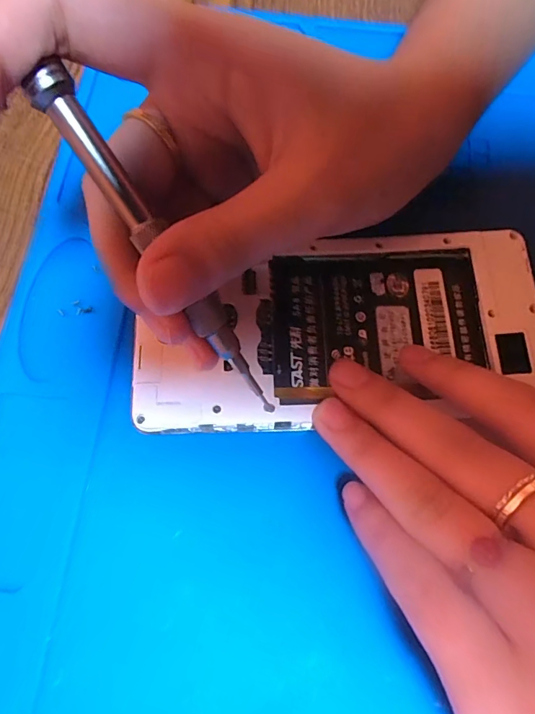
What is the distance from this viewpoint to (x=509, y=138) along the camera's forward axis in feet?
0.627

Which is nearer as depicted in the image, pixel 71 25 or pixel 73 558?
pixel 71 25

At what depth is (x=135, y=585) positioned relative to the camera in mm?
143

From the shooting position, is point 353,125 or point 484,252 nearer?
point 353,125

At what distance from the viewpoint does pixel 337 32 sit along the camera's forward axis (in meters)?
0.211

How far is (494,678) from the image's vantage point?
8.5cm

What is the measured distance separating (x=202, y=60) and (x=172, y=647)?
0.165m

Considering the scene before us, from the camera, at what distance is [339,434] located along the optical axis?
0.134 meters

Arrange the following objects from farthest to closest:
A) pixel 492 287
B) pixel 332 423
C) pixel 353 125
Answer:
pixel 492 287
pixel 332 423
pixel 353 125

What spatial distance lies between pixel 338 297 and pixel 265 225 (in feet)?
0.195

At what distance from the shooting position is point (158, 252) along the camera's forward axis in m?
0.103

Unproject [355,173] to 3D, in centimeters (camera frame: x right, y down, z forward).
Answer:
(2.3, -4.8, 11.6)

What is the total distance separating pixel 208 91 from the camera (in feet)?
0.354

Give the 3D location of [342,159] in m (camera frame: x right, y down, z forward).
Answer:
(0.019, -0.051, 0.114)

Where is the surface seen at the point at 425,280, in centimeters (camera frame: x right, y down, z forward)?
(5.9, -2.9, 16.5)

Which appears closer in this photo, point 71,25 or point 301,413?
point 71,25

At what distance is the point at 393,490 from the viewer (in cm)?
11.7

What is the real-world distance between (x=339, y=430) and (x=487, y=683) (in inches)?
2.65

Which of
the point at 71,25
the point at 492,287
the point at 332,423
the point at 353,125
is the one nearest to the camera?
the point at 71,25

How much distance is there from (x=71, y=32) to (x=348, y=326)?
0.368 feet

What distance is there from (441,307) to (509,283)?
25 mm

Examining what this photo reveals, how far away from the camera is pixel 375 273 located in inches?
6.51

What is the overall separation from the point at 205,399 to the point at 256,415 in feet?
0.057
